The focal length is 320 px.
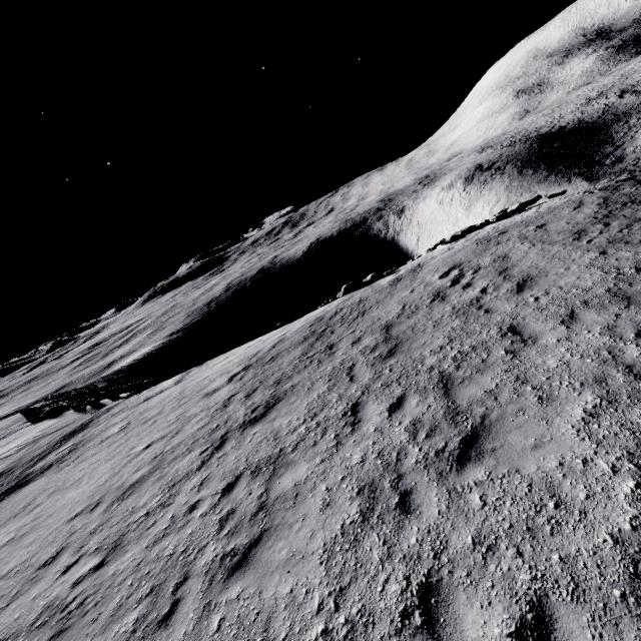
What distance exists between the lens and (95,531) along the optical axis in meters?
8.09

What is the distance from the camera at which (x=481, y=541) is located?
3980 millimetres

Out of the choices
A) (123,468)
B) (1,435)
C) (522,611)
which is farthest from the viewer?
(1,435)

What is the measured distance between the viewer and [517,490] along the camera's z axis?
4312mm

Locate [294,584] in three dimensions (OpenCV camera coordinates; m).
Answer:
(-0.36, 3.77, 4.58)

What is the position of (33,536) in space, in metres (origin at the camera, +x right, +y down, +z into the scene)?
(-8.37, 6.30, 9.35)

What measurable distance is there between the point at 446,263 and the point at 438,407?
29.6 ft

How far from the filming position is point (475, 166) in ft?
255

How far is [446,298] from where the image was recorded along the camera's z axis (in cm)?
1063

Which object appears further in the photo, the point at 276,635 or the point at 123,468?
the point at 123,468

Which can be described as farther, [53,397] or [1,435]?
[53,397]

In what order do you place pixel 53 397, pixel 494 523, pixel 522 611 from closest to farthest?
pixel 522 611, pixel 494 523, pixel 53 397

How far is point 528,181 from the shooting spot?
198 ft

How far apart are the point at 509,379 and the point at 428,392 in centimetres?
156

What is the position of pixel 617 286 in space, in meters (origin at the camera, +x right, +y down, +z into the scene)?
(6.59, -0.75, 7.12)

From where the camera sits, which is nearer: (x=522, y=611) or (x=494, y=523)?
(x=522, y=611)

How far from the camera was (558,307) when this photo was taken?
7.41m

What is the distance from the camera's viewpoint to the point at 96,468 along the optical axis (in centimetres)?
1167

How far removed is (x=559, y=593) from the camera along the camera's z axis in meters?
3.26

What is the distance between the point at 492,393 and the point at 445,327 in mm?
3212

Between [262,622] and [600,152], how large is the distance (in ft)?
262

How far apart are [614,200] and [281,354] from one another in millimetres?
13955

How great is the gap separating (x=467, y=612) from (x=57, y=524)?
11.3 metres
